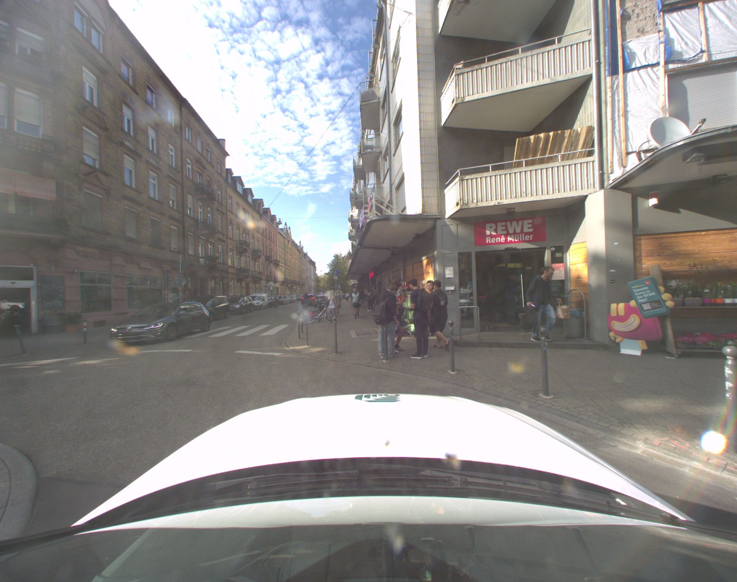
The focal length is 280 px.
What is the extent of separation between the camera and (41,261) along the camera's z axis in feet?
42.5

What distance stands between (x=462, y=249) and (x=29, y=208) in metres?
19.9

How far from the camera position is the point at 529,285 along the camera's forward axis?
6.66m

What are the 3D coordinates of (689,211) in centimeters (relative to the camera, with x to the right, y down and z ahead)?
(648, -157, 566)

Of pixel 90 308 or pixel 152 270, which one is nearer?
pixel 90 308

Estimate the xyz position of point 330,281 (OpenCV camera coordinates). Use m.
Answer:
(-12.07, -2.12, 77.44)

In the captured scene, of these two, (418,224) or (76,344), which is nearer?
(418,224)

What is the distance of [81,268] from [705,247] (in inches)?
933

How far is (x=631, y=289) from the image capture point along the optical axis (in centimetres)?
569

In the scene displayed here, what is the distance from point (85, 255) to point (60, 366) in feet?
38.3

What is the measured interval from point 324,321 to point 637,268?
13.1 m

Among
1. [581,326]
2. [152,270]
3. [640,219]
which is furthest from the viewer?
[152,270]

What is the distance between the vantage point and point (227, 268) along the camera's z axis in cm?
3319

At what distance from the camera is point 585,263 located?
6.65 metres

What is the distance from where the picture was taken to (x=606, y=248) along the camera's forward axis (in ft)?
19.8

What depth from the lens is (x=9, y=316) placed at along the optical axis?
14364 mm

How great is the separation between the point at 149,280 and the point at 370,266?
19170 mm

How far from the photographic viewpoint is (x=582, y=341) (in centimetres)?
630

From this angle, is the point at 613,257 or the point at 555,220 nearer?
the point at 613,257

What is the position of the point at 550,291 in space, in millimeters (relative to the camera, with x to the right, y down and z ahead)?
(4282, 64, 6659)

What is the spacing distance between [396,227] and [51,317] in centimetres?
1636

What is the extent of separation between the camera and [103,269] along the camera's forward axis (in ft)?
51.7

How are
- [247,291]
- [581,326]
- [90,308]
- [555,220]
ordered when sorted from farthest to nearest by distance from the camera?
[247,291] → [90,308] → [555,220] → [581,326]
